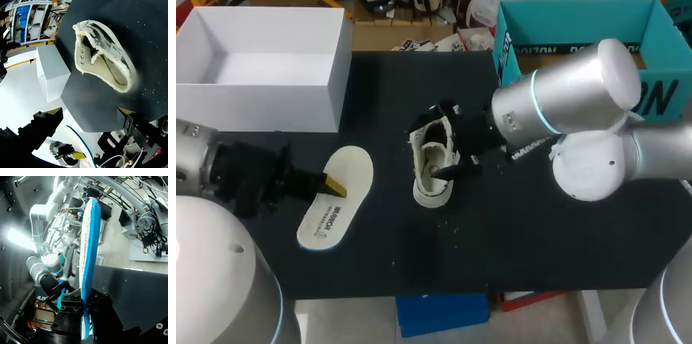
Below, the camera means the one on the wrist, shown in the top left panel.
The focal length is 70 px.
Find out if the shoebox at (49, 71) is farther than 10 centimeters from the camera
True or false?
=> true
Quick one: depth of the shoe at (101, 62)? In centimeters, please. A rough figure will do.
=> 20 centimeters
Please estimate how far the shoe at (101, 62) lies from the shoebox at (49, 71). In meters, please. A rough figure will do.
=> 0.27 meters
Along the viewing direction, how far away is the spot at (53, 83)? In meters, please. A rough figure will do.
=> 0.38 meters
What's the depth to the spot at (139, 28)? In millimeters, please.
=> 107 millimeters
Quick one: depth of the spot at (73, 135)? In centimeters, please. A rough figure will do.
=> 121 centimeters
